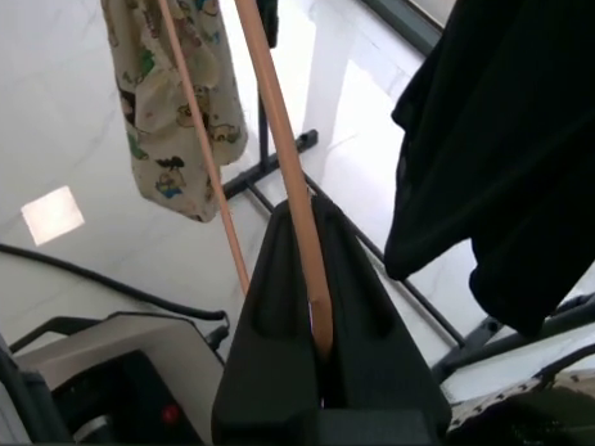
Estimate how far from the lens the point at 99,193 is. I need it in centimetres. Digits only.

123.0

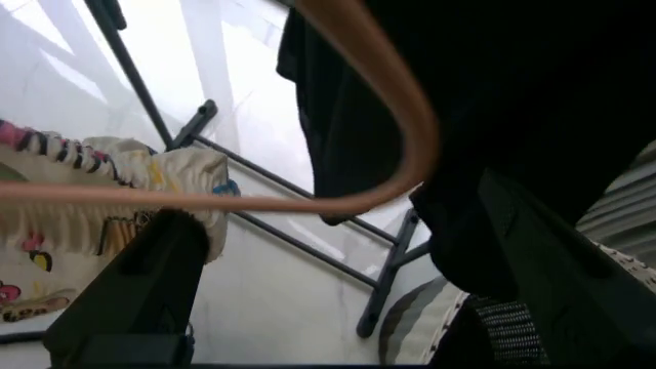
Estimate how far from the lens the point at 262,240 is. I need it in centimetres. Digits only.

99.9

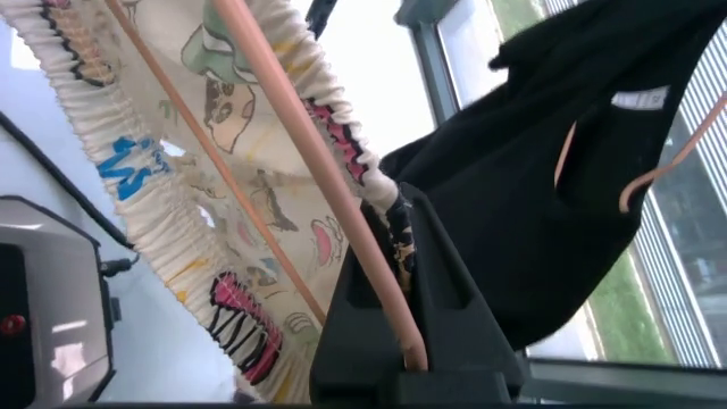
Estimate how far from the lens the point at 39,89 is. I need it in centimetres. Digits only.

96.2

